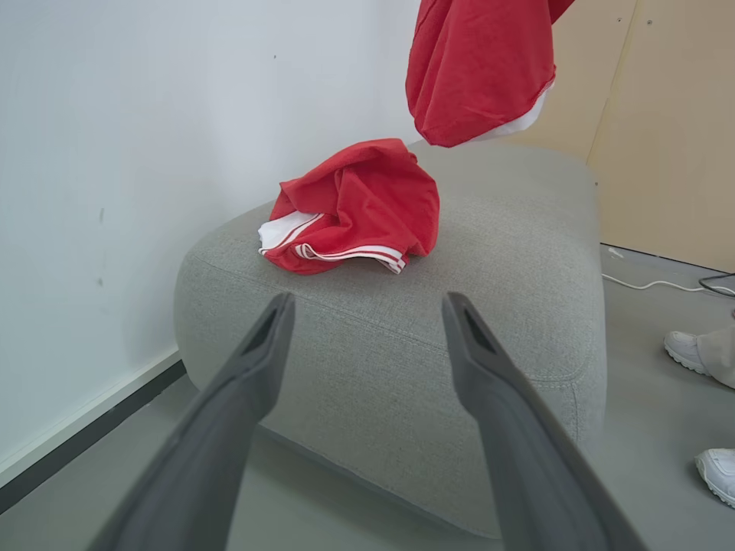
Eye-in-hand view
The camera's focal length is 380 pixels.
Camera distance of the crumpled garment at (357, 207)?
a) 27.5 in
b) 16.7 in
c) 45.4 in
b) 16.7 in

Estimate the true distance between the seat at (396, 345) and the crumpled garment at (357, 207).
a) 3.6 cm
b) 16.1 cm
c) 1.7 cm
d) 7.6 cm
b) 16.1 cm

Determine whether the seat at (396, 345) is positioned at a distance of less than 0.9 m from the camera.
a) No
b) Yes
b) Yes

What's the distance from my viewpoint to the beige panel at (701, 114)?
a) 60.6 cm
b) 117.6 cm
b) 117.6 cm

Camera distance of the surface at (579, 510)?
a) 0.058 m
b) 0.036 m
a) 0.058 m

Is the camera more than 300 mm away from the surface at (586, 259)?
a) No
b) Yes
b) Yes

